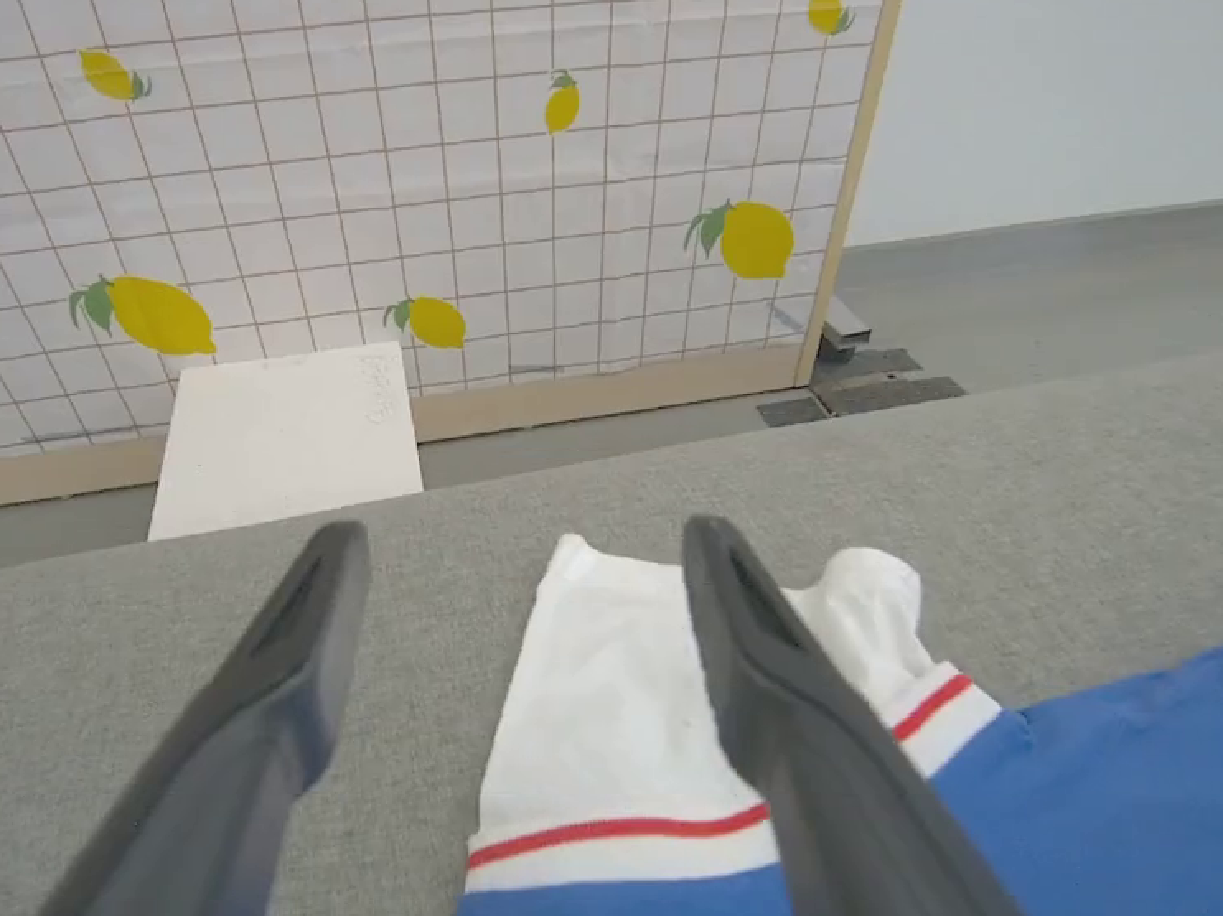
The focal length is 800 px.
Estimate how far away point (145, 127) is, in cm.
64.2
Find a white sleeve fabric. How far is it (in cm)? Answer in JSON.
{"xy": [612, 799], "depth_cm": 22.7}
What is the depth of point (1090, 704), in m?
0.240
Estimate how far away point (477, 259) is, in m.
0.777
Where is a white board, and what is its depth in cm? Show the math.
Position in the image: (290, 424)
Endpoints: (165, 455), (409, 415)
Apparent size = √((409 - 165)² + (455 - 415)²) = 247 px
True size ≈ 21.9 cm
Depth = focal length · true size / apparent size = 800 · 21.9 / 247 = 70.9 cm
